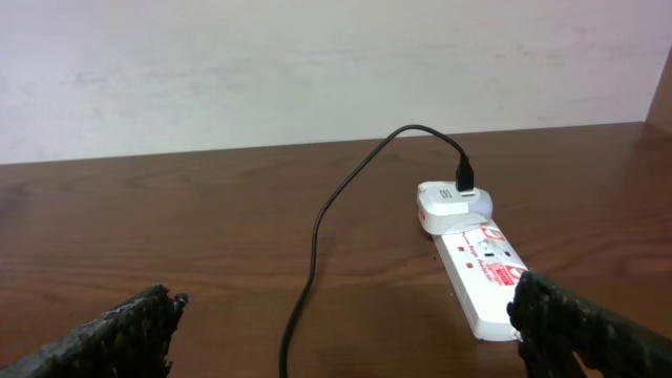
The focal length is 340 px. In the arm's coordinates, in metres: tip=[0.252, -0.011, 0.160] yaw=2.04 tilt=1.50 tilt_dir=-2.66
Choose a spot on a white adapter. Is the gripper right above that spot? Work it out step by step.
White adapter: pixel (484, 264)
Where the gripper would land: below the picture
Offset right in the picture ≈ 0.126 m
Offset up in the picture ≈ 0.171 m
Picture right, in the arm's axes = (cos(yaw), sin(yaw)) = (cos(2.04), sin(2.04)) = (-0.452, 0.892)
Picture up, in the arm's axes = (-sin(yaw), cos(yaw)) = (-0.892, -0.452)
Move = offset right × picture right + offset up × picture up = 0.126 × (-0.452, 0.892) + 0.171 × (-0.892, -0.452) = (-0.209, 0.035) m
Target = tip + move = (0.252, -0.011) + (-0.209, 0.035) = (0.043, 0.024) m
Distance to move = √((-0.209)² + 0.035²) = 0.212 m
Lined up (within 0.02 m)? 0.212 ≥ 0.02, so no
